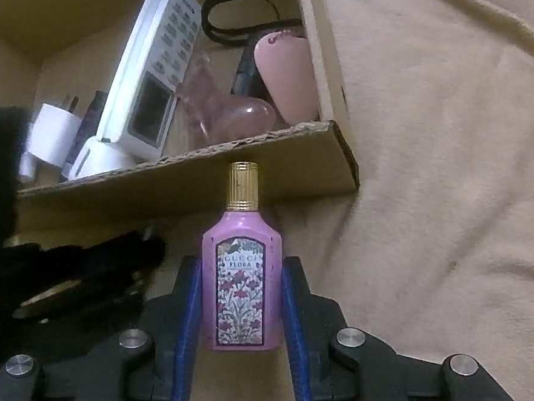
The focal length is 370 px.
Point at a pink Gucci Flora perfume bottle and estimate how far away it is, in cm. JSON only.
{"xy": [242, 281], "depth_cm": 10.9}
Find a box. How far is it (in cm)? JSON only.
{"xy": [306, 166], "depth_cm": 13.3}
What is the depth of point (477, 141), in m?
0.16
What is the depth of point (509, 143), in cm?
15.3
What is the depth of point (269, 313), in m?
0.11
